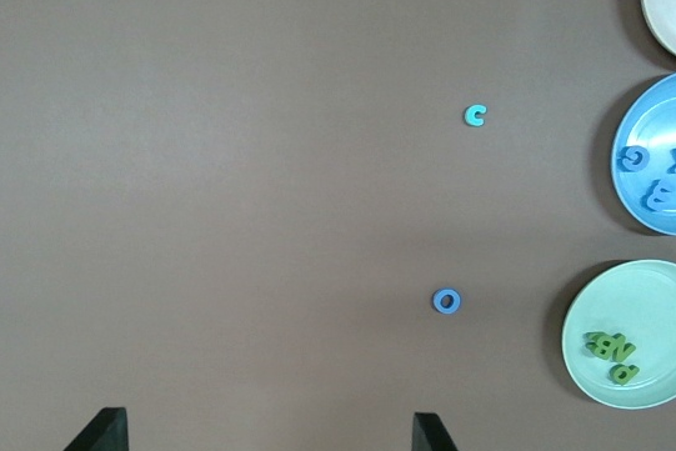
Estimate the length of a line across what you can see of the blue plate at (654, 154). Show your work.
Real size ~ 17.1 cm
Edge pixels: (654, 85), (654, 229)
Size in pixels = 229 - 85 = 144 px
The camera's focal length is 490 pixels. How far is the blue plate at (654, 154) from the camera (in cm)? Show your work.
Depth = focal length * real size / size in pixels = 490 * 17.1 / 144 = 58.2 cm
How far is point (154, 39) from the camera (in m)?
0.583
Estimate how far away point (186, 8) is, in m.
0.577
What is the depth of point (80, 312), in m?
0.638
